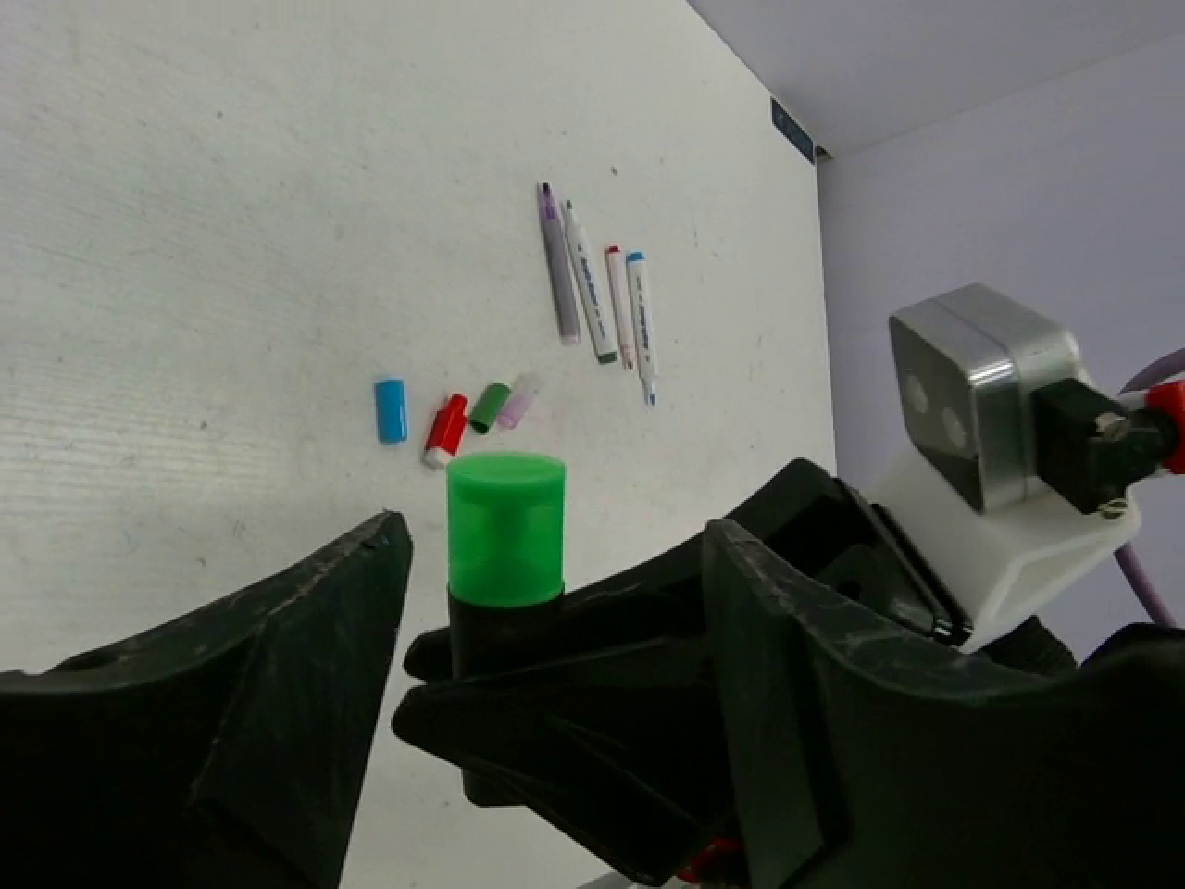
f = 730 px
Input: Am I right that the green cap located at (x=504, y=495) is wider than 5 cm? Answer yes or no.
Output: no
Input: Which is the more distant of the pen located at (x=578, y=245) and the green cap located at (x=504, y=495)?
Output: pen
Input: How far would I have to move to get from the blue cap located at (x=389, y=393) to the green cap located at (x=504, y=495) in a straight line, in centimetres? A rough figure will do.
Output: 22
